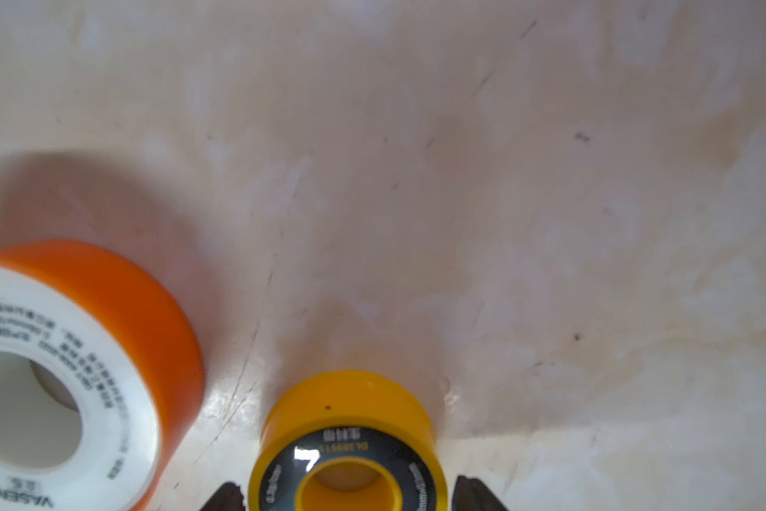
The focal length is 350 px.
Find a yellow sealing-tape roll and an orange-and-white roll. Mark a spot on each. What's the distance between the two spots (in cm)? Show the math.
Yellow sealing-tape roll: at (346, 490), depth ≈ 11.1 cm
Orange-and-white roll: at (55, 430), depth ≈ 9.7 cm
Gap in the image plane ≈ 8.4 cm
Depth gap = 11.1 - 9.7 = 1.4 cm
Total distance = √(gap in the image plane² + depth gap²) = √(8.4² + 1.4²) = 8.5 cm
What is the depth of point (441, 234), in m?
0.09
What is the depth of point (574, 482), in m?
0.12
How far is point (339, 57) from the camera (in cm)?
8.1
